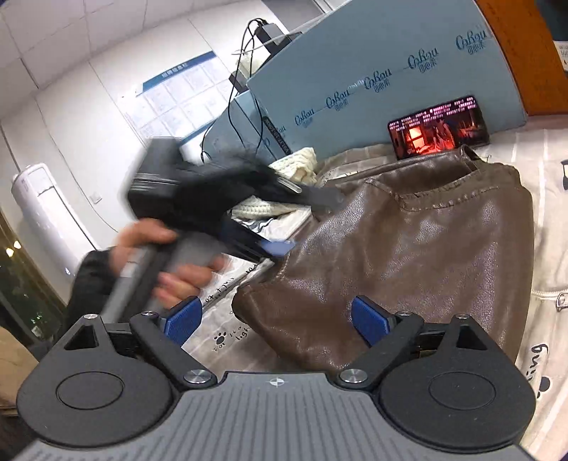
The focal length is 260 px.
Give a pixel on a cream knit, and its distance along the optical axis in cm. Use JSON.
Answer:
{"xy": [302, 165], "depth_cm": 46.3}

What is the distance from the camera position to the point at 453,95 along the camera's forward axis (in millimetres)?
275

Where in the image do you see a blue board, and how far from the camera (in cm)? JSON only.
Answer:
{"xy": [390, 71], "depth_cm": 31.2}

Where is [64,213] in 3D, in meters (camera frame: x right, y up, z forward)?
(-1.519, 0.171, 1.446)

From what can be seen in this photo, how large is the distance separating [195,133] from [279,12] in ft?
7.419

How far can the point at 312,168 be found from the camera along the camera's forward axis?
48.1 centimetres

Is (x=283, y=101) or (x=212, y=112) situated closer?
(x=283, y=101)

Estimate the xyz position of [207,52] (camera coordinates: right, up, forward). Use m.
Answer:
(-0.737, 2.004, 2.275)

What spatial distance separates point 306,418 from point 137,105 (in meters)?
2.685

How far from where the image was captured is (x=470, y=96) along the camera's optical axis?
10.00 inches

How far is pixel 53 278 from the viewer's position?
136.9 centimetres

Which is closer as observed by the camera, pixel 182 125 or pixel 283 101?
pixel 283 101

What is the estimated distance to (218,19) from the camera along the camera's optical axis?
2.285 m

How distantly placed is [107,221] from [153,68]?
1.570 metres

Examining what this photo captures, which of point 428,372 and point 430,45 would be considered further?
point 430,45

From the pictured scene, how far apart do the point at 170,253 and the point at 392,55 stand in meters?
0.391

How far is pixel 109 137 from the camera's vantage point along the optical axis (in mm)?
1920

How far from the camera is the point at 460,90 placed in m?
0.261

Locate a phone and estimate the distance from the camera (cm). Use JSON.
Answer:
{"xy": [438, 127], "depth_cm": 30.8}

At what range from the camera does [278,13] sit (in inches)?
103.46
